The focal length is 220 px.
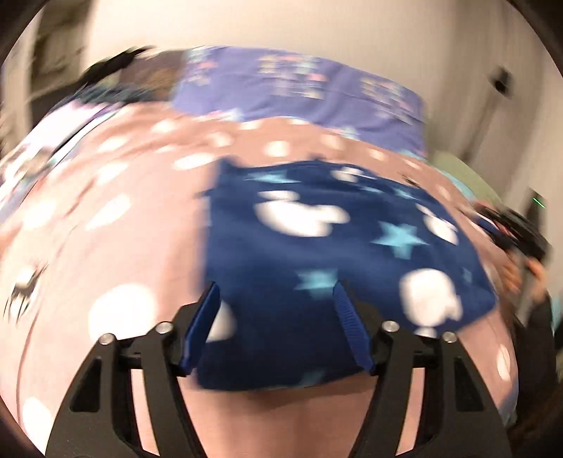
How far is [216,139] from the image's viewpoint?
0.630 m

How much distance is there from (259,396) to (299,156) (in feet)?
2.113

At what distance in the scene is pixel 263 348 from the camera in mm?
116

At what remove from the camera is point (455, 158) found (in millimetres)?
974

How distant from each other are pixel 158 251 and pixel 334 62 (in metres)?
1.264

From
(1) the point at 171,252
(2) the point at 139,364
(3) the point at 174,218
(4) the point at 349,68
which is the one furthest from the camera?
(4) the point at 349,68

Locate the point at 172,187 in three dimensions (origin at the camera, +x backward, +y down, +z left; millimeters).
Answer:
(-297, -64, 162)

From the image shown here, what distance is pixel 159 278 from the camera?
18.1 centimetres

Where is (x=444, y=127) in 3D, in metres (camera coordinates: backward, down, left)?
(-1.136, -0.762, -1.234)

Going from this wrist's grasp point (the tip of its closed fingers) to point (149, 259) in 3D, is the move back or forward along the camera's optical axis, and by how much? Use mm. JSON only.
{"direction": "forward", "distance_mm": 64}

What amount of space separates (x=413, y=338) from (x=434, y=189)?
849 mm

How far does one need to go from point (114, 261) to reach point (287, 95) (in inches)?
41.84

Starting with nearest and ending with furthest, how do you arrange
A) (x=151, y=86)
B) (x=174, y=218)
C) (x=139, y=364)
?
(x=139, y=364) → (x=174, y=218) → (x=151, y=86)

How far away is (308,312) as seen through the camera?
12.9 cm

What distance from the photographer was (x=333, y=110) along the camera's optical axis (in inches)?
38.91

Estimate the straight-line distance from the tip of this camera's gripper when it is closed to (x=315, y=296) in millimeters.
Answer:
26

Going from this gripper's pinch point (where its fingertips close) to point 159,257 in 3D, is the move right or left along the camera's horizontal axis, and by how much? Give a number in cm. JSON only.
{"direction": "left", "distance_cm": 12.3}

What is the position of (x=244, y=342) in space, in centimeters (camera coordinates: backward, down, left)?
(-11.6, 6.7, 2.1)

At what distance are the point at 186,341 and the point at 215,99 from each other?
3.646ft

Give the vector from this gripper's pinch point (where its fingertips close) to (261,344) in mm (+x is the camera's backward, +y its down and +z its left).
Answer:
(14, 34, 10)

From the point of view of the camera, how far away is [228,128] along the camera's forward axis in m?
0.708

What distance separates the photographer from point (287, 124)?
72.4 centimetres

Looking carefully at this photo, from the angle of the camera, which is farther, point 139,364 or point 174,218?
point 174,218

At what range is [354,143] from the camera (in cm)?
74.8

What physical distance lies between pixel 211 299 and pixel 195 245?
0.449 feet

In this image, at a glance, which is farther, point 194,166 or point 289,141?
point 289,141

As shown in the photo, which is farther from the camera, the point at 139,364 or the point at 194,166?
the point at 194,166
